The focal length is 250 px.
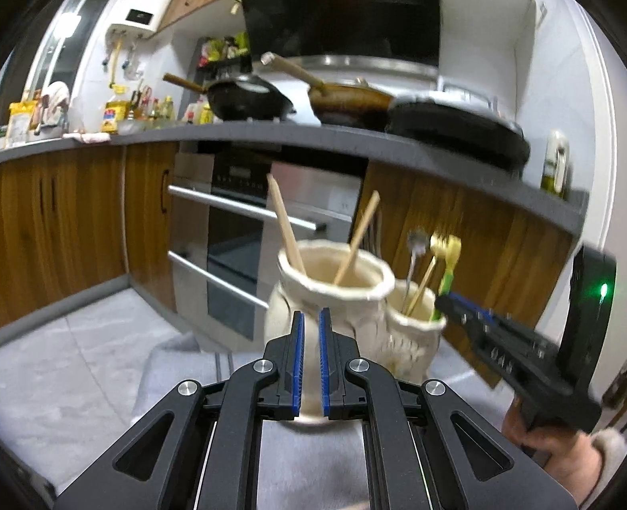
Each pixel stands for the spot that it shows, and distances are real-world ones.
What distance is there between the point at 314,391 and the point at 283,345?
102 millimetres

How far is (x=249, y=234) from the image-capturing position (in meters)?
0.576

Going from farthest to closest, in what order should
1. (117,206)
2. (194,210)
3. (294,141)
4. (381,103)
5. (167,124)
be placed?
(167,124) → (117,206) → (194,210) → (381,103) → (294,141)

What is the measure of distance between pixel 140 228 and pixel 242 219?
611mm

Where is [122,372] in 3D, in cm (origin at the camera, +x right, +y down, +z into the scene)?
(-69.6, 42.4, 61.3)

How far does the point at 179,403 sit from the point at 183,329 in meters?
0.984

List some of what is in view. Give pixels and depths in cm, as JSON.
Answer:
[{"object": "larger holder", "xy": [334, 297], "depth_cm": 14.0}, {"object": "oven", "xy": [242, 242], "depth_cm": 59.0}, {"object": "smaller holder", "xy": [414, 333], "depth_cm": 18.5}]

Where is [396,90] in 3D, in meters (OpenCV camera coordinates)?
(0.345, -0.685, 0.819)

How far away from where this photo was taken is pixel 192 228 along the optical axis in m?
0.669

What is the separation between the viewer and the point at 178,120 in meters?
1.210

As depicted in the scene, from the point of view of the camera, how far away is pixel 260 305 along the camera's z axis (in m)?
0.567

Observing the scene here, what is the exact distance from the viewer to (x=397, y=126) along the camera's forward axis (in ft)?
1.267

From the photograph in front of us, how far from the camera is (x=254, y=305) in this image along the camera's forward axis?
0.630 metres

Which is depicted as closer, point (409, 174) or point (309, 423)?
point (309, 423)

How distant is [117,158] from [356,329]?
3.935ft

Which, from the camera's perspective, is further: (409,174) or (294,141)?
(294,141)

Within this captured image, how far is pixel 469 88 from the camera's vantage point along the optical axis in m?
0.331

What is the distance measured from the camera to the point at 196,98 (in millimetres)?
1210
